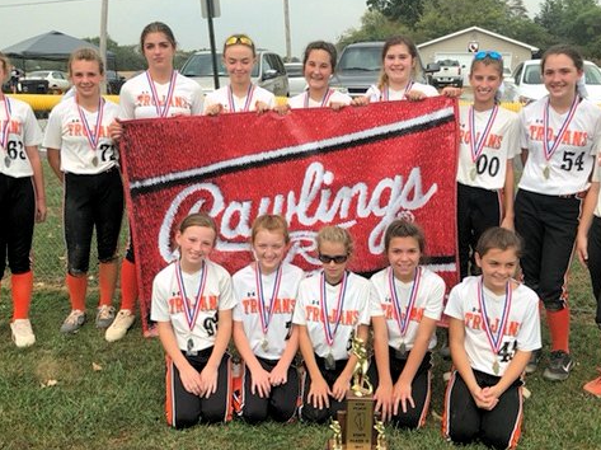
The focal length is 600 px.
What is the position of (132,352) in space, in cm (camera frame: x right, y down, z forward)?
(-115, 87, 411)

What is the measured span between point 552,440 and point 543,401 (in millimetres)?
428

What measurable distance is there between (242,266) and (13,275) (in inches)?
65.1

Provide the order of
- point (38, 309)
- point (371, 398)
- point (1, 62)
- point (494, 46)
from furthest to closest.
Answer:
point (494, 46)
point (38, 309)
point (1, 62)
point (371, 398)

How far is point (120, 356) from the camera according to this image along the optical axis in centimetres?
406

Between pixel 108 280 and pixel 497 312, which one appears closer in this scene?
pixel 497 312

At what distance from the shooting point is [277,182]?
4.17 meters

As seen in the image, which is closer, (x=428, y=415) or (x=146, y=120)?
(x=428, y=415)

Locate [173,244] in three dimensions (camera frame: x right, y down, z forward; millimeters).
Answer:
(-908, 141, 4303)

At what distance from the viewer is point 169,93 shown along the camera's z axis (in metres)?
4.18

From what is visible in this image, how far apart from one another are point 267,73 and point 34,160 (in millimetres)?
9964

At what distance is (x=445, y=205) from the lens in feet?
13.1

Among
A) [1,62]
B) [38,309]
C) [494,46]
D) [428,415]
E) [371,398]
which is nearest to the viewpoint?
[371,398]

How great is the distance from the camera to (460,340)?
10.7 feet

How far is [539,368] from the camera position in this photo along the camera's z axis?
3964 mm

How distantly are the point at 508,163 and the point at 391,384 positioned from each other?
1.57m

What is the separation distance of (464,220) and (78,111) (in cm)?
270

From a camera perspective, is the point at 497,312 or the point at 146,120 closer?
the point at 497,312

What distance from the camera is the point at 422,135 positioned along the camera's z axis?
3.99m

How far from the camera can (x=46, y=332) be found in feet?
14.5

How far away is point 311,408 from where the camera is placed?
3269 millimetres

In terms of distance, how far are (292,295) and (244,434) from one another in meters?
0.80

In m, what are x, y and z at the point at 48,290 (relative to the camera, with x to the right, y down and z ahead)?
(-2.18, 0.57, 5.22)
